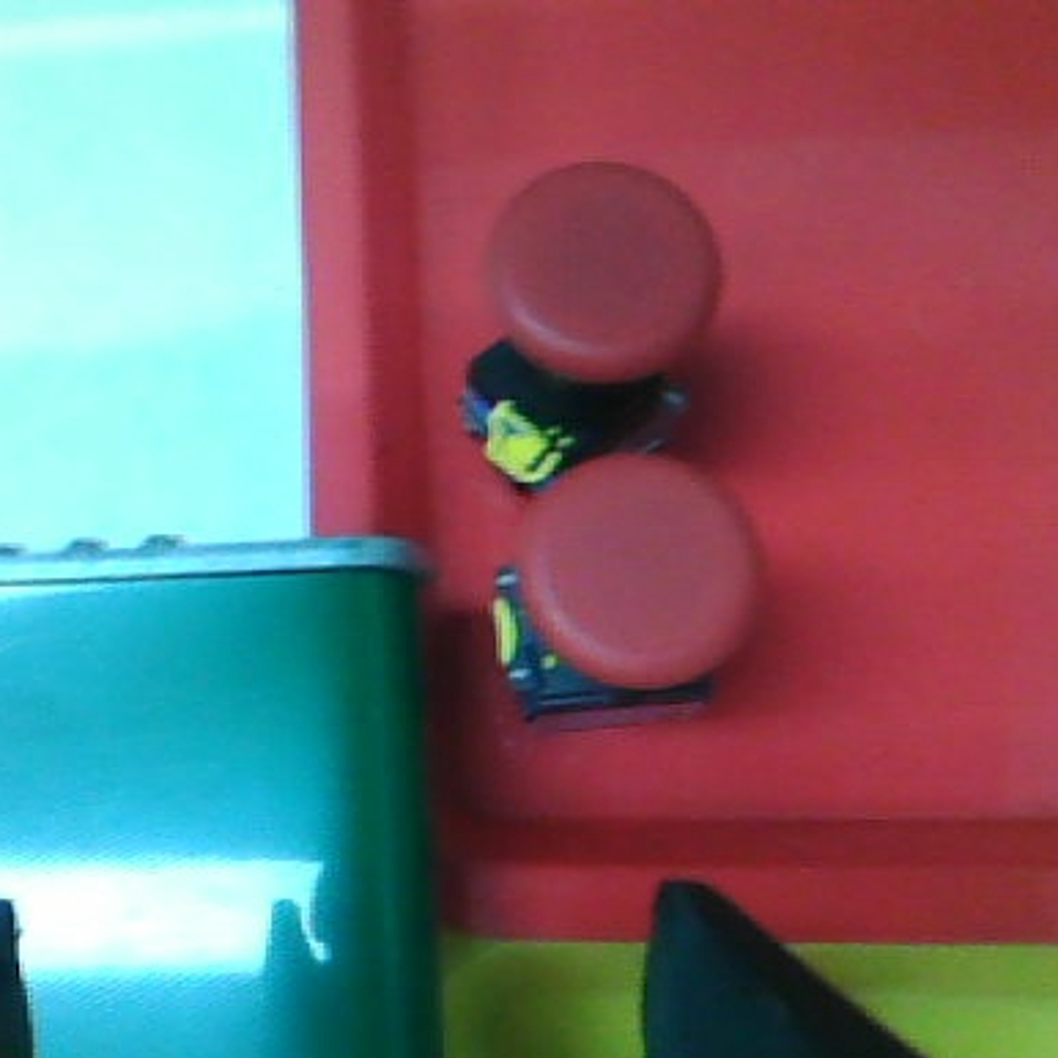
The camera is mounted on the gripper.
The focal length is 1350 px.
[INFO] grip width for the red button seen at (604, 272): 1.5 inches.
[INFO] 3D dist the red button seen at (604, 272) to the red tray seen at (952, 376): 4.4 inches.
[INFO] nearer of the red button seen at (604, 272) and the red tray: The red button.
